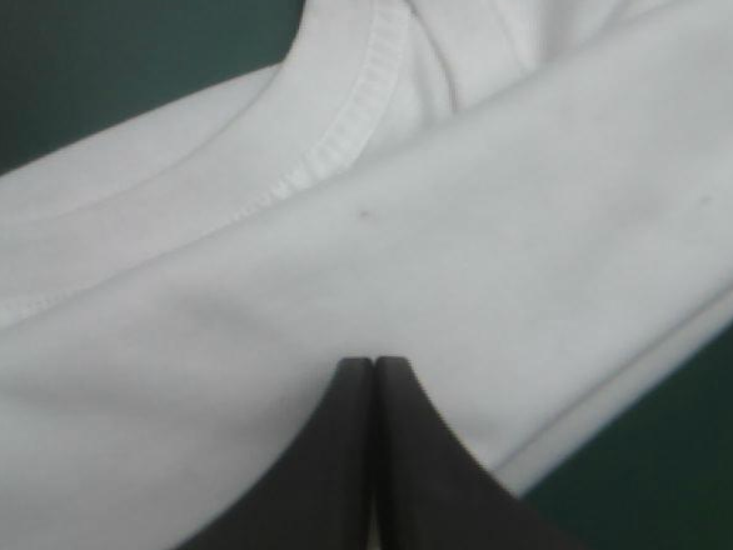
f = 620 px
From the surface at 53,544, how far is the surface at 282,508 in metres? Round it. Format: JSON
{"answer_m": 0.09}
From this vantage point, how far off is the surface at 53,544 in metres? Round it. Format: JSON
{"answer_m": 0.13}
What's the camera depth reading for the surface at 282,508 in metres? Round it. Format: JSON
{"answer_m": 0.07}
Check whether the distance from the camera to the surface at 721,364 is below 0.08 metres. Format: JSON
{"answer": false}
